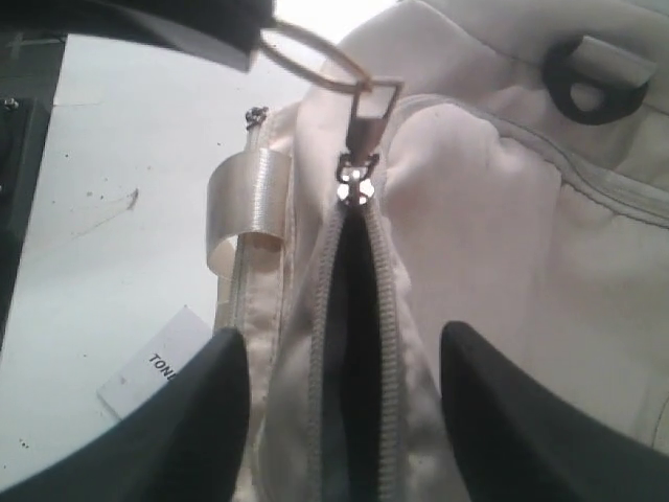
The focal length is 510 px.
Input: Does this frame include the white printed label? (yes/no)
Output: yes
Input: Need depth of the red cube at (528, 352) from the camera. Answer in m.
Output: not in view
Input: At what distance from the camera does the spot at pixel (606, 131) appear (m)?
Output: 0.260
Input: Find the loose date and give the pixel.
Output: no loose date in view
